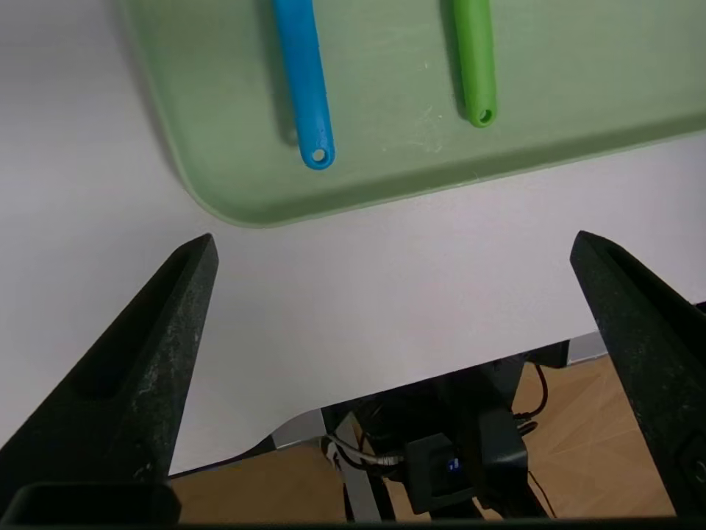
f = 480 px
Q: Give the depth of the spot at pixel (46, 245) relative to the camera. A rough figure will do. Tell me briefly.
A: 213 mm.
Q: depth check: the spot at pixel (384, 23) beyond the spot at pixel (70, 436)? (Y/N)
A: Y
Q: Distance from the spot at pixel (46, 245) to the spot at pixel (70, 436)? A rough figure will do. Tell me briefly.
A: About 178 mm apart.
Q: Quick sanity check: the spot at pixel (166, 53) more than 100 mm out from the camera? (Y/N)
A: Y
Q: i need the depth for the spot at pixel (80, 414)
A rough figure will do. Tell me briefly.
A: About 71 mm.
